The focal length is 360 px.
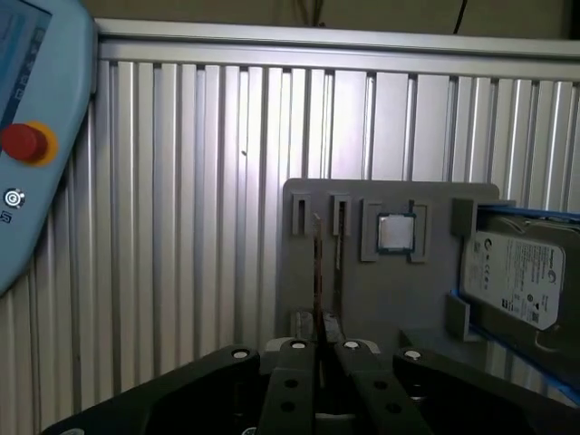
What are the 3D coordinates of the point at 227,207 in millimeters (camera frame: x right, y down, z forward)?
(-60, -13, 340)

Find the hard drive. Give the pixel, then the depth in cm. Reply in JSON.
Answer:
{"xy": [516, 276], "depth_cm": 26.2}

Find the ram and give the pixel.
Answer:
[317, 273]

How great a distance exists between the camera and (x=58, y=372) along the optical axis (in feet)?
1.155

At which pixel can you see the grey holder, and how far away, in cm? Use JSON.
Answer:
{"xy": [380, 300], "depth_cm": 34.3}

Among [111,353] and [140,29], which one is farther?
[111,353]

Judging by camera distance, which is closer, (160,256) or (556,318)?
(556,318)

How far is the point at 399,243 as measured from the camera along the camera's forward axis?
0.327m

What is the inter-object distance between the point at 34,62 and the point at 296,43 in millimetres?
220

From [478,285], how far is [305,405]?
27.6 centimetres

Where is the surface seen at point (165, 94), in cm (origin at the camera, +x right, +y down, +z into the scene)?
(-11.6, -11.7, 32.9)

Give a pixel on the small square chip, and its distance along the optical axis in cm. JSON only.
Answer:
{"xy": [396, 234], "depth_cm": 32.6}

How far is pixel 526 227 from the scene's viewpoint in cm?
25.5

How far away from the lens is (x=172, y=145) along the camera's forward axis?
33.3 cm

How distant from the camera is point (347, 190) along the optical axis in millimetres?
332

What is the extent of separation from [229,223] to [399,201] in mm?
161

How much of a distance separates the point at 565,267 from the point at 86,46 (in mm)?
388

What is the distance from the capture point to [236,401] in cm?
10.6

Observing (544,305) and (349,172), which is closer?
(544,305)

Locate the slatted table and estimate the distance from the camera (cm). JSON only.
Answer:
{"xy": [181, 181], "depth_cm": 33.7}

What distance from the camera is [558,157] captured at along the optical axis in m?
0.344

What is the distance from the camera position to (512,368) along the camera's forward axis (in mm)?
363
